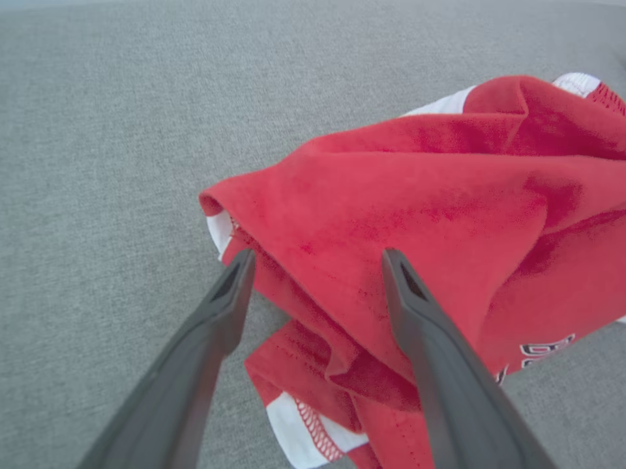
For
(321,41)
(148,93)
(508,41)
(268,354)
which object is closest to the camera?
(268,354)

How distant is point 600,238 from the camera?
135mm

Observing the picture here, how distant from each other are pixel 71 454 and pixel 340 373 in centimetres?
9.9

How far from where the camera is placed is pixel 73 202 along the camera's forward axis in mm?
142

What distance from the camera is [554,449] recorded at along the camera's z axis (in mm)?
143

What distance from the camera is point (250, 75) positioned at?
193 millimetres

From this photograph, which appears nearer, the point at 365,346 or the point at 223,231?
the point at 365,346

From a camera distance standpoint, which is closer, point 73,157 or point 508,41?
point 73,157

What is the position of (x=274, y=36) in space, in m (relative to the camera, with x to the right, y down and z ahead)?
(-0.027, -0.137, 0.216)

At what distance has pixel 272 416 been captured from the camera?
0.121 metres

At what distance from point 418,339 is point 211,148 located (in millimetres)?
137

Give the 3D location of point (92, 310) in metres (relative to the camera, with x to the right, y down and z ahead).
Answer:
(-0.088, 0.030, 0.127)

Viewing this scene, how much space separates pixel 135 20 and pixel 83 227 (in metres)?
0.158

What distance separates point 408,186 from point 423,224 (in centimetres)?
1.5

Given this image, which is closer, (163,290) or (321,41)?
(163,290)

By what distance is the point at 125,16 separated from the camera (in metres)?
0.207

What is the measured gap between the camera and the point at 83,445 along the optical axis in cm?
11.1

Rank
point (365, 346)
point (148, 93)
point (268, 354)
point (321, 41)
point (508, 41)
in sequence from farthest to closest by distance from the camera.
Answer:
point (508, 41) → point (321, 41) → point (148, 93) → point (268, 354) → point (365, 346)

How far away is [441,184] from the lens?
112 mm

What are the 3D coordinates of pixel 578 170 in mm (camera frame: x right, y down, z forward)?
(94, -23, 111)

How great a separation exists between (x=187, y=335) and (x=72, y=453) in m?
0.086

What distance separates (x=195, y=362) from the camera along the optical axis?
0.225ft

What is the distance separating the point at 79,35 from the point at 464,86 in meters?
0.258
